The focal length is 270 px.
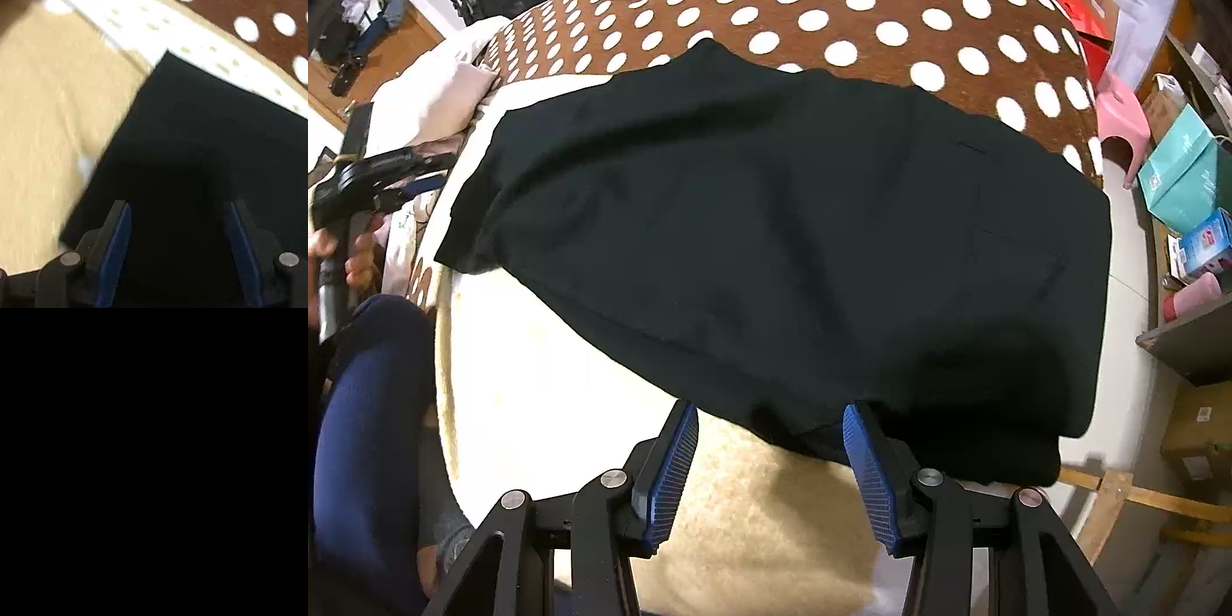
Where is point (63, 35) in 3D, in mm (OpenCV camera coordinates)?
(-71, -90, 186)

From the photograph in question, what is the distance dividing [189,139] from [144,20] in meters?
0.105

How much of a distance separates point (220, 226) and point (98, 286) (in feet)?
0.363

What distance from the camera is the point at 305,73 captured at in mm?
217

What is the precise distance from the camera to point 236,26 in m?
0.211

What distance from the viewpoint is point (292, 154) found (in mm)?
179

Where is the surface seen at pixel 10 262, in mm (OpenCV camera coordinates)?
(-91, 69, 143)

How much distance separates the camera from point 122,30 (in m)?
0.194

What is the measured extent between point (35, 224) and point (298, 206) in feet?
0.593

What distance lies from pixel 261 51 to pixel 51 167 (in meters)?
0.194

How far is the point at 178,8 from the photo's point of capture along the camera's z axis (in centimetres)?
20.5

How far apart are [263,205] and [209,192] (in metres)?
0.042

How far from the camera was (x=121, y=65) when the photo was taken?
188 millimetres

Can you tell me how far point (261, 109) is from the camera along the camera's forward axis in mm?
181

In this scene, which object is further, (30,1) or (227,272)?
(30,1)

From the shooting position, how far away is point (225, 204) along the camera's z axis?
170 mm

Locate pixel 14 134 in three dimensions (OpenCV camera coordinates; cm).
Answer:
(-9.4, -1.2, 16.4)

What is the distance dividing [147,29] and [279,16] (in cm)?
13.5

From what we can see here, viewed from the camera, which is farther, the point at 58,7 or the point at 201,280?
the point at 58,7

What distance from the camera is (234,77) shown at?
203 millimetres
